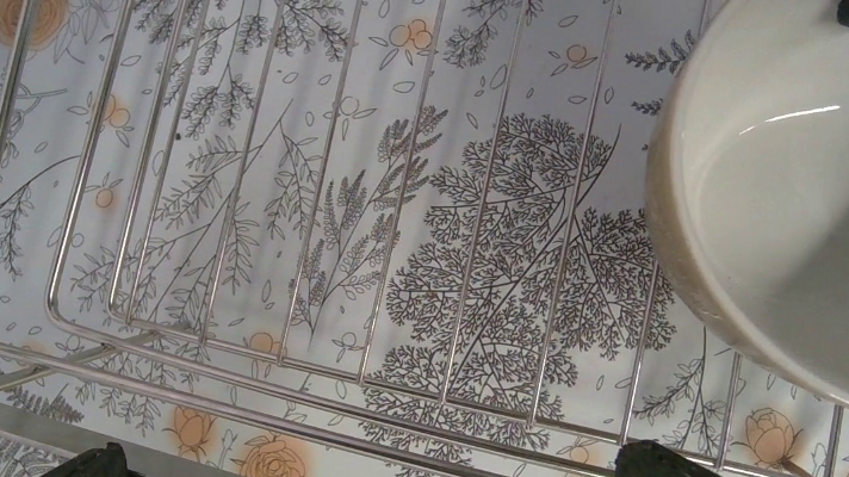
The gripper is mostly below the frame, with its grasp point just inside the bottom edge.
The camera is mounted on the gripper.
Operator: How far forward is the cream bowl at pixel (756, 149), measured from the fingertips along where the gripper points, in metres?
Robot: About 0.093 metres.
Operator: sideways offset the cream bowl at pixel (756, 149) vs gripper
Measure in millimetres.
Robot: Right by 121 millimetres.
